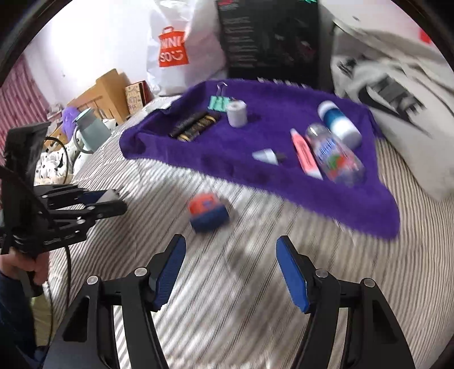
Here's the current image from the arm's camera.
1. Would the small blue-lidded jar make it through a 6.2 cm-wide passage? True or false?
True
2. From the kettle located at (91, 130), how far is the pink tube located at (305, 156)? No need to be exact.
Just about 71 cm.
